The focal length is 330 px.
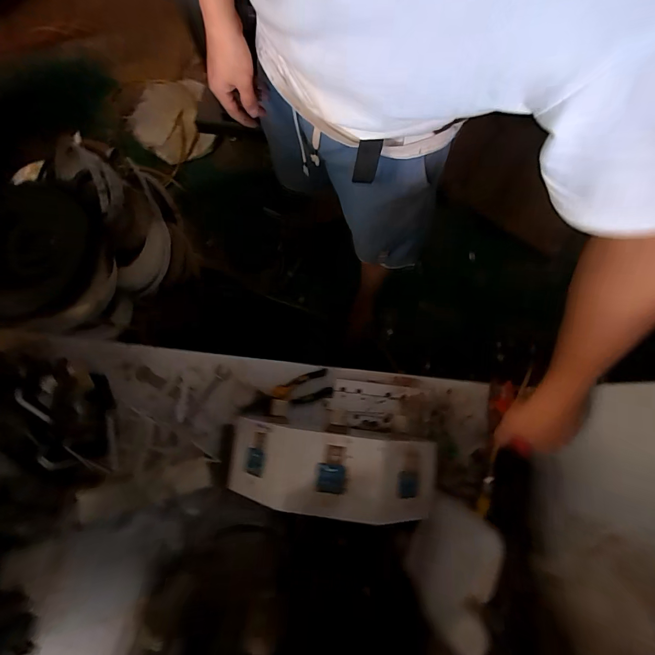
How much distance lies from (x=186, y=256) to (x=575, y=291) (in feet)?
3.076

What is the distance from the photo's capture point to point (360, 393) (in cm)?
66.2

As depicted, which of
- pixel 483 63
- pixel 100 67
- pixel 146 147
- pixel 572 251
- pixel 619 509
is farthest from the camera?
pixel 100 67

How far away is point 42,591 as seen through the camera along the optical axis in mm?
597

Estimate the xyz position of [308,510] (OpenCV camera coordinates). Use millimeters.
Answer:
(-27, 271, 486)

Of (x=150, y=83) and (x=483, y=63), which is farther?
(x=150, y=83)

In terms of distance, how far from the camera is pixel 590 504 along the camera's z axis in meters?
0.508

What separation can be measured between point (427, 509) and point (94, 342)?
72.2 centimetres

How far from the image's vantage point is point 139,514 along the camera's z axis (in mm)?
617

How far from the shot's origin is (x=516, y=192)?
122.8 centimetres

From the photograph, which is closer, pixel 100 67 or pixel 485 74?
pixel 485 74

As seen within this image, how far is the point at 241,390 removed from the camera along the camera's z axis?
669 mm

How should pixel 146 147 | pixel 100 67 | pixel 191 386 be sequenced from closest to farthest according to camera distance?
1. pixel 191 386
2. pixel 146 147
3. pixel 100 67

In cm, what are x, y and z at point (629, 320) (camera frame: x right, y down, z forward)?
(29.1, -0.6, 31.6)

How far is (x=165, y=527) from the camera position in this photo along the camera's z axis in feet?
2.016

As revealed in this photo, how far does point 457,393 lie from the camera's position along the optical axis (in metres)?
0.674

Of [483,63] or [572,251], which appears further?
[572,251]

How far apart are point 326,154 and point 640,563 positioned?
726 mm

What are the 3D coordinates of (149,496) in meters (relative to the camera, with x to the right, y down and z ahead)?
(-0.336, 0.319, 0.617)

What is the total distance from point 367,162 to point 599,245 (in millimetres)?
292

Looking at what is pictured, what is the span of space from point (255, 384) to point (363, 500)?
29.6 centimetres

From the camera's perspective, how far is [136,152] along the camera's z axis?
1415 mm

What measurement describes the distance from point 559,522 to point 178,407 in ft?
2.266
